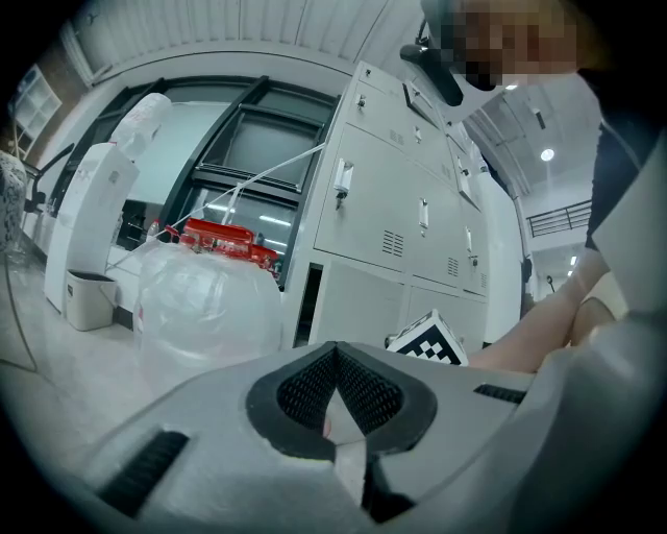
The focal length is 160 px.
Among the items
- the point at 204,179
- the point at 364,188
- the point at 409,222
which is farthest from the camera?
the point at 204,179

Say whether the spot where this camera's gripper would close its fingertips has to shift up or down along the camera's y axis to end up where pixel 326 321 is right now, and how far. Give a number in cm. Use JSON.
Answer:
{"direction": "down", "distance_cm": 7.0}

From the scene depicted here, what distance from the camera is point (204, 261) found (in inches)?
7.88

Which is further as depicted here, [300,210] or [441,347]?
[300,210]

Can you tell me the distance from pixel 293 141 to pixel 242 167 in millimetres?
531

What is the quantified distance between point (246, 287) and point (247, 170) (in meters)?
1.27

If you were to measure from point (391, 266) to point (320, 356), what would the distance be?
35.7cm

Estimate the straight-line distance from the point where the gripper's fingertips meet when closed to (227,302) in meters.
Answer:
0.17

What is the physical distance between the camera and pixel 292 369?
0.07 metres

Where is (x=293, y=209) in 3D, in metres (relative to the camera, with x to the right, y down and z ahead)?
(-0.314, -0.437, 1.153)

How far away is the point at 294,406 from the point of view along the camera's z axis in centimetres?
6.1

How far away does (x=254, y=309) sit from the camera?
22.4 cm

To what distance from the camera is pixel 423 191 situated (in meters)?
0.49

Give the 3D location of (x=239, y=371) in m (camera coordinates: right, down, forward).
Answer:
(-0.052, 0.058, 0.068)

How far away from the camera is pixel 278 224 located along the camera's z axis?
1114mm

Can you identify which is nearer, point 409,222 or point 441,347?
point 441,347

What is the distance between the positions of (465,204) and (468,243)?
0.20 m

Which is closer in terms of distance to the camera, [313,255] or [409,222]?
[313,255]

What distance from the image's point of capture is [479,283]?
565mm

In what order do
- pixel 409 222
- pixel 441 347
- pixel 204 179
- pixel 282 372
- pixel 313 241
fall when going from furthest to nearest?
pixel 204 179 > pixel 409 222 > pixel 313 241 > pixel 441 347 > pixel 282 372

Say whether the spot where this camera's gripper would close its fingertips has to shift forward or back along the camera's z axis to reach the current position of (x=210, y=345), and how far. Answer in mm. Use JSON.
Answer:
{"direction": "forward", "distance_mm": 46}

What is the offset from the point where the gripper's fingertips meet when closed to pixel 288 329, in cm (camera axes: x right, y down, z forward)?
(-10.3, 7.8, 19.5)

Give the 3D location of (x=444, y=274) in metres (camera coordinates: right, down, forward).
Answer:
(0.380, 0.032, 0.476)

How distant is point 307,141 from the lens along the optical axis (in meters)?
1.24

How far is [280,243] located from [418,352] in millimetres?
1120

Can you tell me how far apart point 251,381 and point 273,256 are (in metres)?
0.45

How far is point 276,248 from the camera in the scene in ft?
3.63
